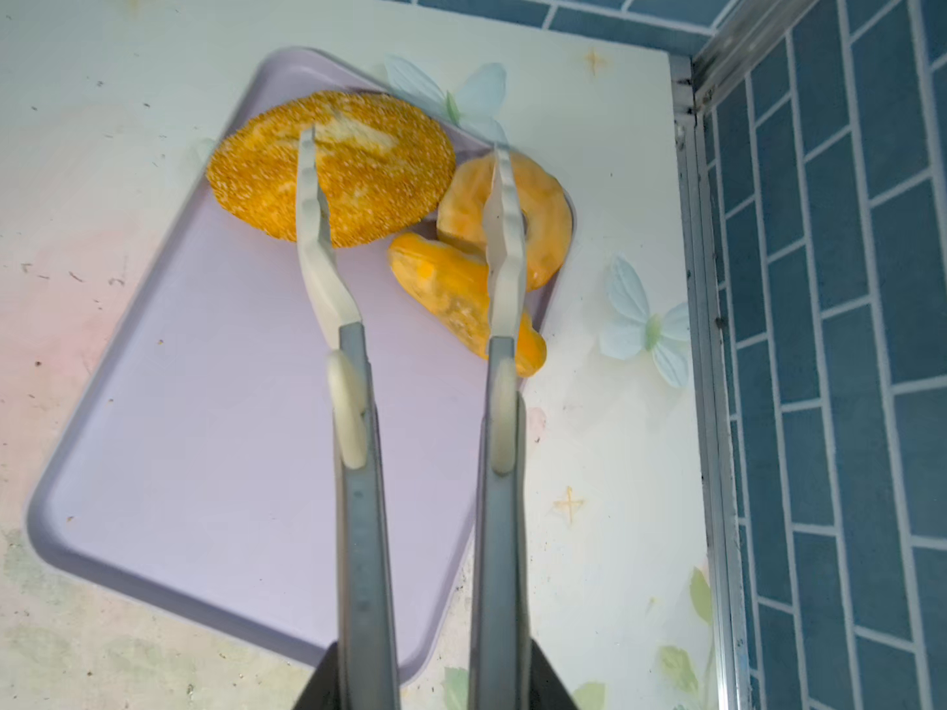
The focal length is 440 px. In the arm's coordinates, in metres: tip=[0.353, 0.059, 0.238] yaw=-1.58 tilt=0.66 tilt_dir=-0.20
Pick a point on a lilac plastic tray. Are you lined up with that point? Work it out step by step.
Lilac plastic tray: at (183, 501)
Where the gripper would land if lowered vertically: (375, 546)
Gap right in the image ≈ -0.127 m
Gap up in the image ≈ 0.031 m
Image right, in the arm's axes = (cos(yaw), sin(yaw)) = (cos(-1.58), sin(-1.58)) = (-0.009, -1.000)
Image up, in the arm's axes = (-sin(yaw), cos(yaw)) = (1.000, -0.009)
Move = gap right × image right + gap up × image up = -0.127 × (-0.009, -1.000) + 0.031 × (1.000, -0.009) = (0.032, 0.127) m
New position = tip + move = (0.353, 0.059) + (0.032, 0.127) = (0.385, 0.186) m
Length of the move = √(0.032² + 0.127²) = 0.131 m
Lined up (within 0.02 m)? 0.131 ≥ 0.02, so no
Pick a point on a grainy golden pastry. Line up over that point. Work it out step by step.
Grainy golden pastry: at (383, 151)
Where the gripper would land if lowered vertically: (375, 546)
Gap right in the image ≈ -0.001 m
Gap up in the image ≈ 0.242 m
Image right, in the arm's axes = (cos(yaw), sin(yaw)) = (cos(-1.58), sin(-1.58)) = (-0.009, -1.000)
Image up, in the arm's axes = (-sin(yaw), cos(yaw)) = (1.000, -0.009)
Move = gap right × image right + gap up × image up = -0.001 × (-0.009, -1.000) + 0.242 × (1.000, -0.009) = (0.242, -0.001) m
New position = tip + move = (0.353, 0.059) + (0.242, -0.001) = (0.595, 0.058) m
Length of the move = √(0.242² + (-0.001)²) = 0.242 m
Lined up before the move (within 0.02 m)? 0.242 ≥ 0.02, so no
